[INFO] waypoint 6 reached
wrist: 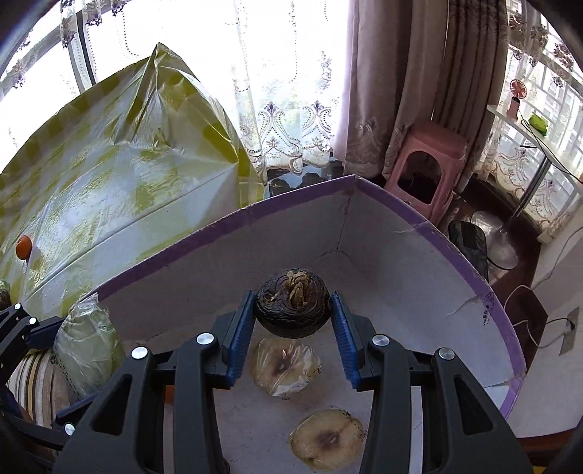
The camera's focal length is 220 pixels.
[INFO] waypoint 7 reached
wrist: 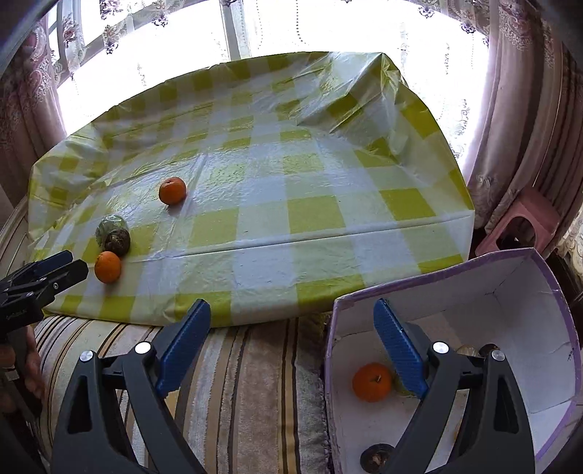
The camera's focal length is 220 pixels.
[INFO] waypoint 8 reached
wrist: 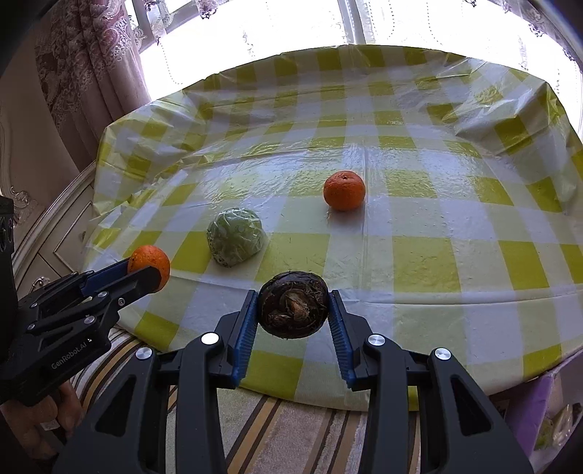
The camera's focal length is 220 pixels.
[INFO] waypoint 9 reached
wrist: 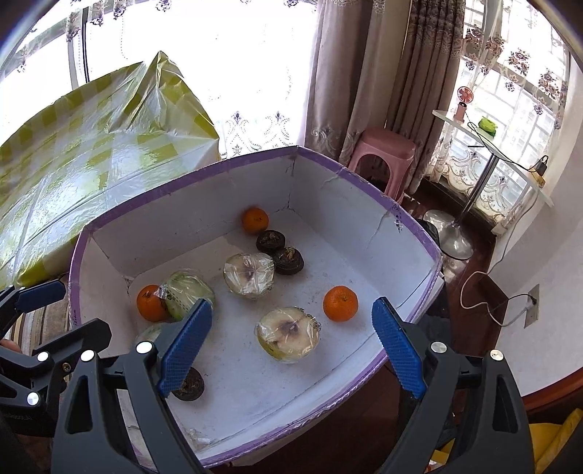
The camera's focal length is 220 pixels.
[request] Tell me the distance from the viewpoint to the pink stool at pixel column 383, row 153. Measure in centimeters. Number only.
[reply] 95.1
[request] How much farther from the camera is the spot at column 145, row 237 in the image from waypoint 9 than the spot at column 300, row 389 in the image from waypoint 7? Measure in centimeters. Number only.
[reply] 8.2
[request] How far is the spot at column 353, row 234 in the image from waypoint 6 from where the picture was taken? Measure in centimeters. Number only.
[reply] 24.3
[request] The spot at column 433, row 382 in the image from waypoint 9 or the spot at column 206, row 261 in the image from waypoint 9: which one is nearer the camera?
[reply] spot at column 433, row 382 in the image from waypoint 9
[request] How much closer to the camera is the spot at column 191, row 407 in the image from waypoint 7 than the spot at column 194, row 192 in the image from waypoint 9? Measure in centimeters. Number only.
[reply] 13.1
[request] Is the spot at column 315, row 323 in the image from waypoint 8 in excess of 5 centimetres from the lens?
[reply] yes
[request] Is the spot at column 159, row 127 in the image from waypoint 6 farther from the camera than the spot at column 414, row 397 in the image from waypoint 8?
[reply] yes
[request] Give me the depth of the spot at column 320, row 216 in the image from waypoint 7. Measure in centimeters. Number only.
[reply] 23.8
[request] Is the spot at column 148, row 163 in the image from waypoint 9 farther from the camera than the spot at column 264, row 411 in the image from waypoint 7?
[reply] yes
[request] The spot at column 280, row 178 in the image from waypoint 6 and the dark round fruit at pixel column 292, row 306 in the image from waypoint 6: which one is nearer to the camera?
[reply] dark round fruit at pixel column 292, row 306 in the image from waypoint 6
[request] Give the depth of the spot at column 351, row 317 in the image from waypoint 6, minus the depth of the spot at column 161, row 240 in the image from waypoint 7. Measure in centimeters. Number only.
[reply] -14.5
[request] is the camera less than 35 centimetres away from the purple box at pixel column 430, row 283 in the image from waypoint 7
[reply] yes
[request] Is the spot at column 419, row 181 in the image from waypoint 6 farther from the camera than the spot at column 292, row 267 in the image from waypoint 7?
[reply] yes
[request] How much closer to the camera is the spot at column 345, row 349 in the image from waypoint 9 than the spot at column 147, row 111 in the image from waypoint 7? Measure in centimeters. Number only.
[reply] 26.4
